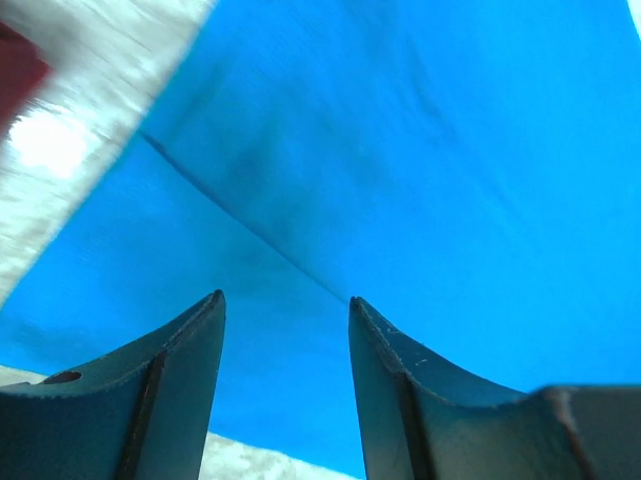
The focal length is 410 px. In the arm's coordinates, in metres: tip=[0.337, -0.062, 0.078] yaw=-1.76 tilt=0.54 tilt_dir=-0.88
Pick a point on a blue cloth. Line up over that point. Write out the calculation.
Blue cloth: pixel (428, 158)
Going straight down, the gripper lands at: (243, 232)
Gap right in the picture ≈ 0.102 m
Gap up in the picture ≈ 0.031 m
Picture right, in the arm's axes = (cos(yaw), sin(yaw)) = (cos(-1.76), sin(-1.76)) = (-0.188, -0.982)
Picture up, in the arm's axes = (-sin(yaw), cos(yaw)) = (0.982, -0.188)
Move = gap right × picture right + gap up × picture up = 0.102 × (-0.188, -0.982) + 0.031 × (0.982, -0.188) = (0.011, -0.106) m
Target = tip + move = (0.337, -0.062) + (0.011, -0.106) = (0.348, -0.168) m
Length of the move = √(0.011² + (-0.106)²) = 0.107 m
Lined up before the move (within 0.02 m)? 0.107 ≥ 0.02, so no
